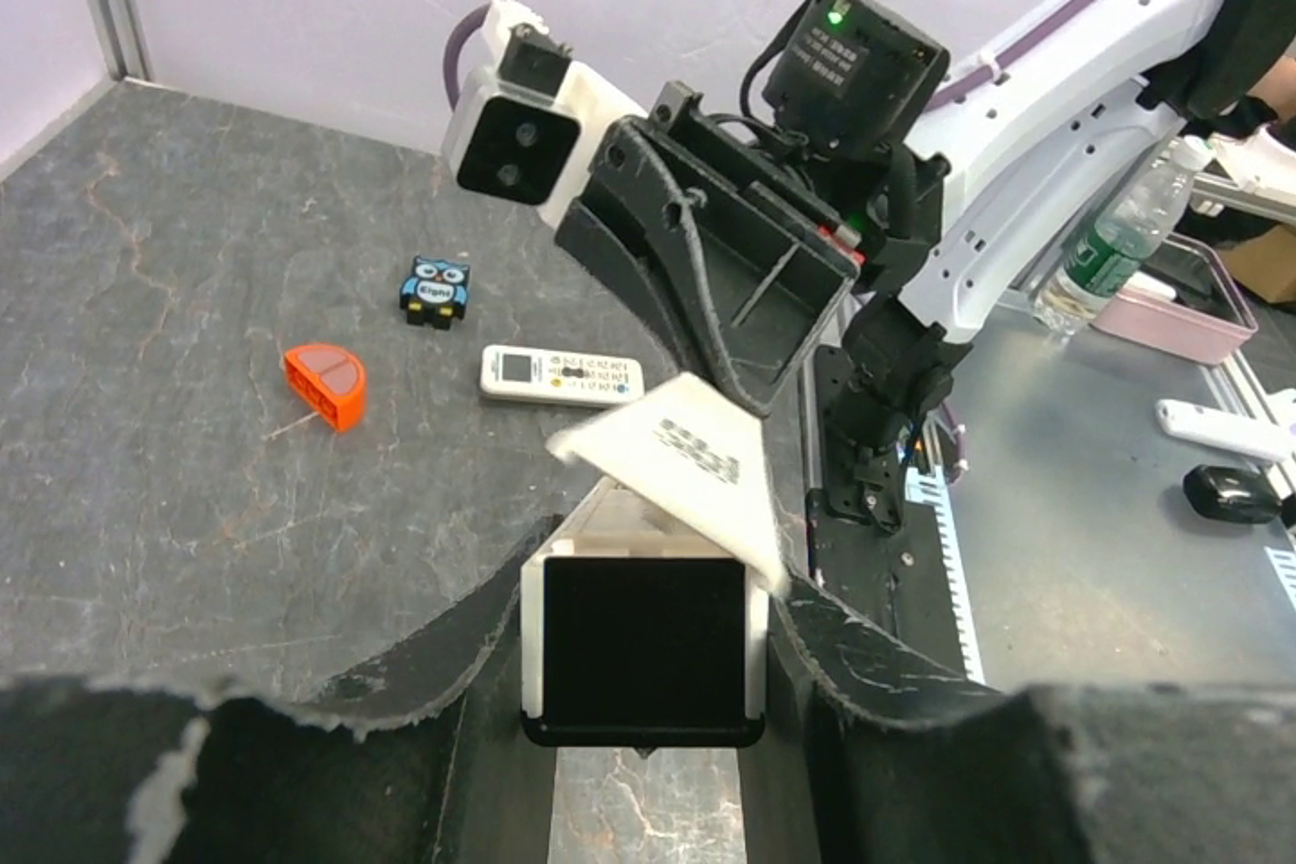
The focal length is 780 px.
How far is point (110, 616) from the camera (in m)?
0.450
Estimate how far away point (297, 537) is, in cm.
51.0
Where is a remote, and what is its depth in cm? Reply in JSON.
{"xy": [1235, 432], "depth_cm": 81.5}
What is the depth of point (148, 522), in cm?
49.1
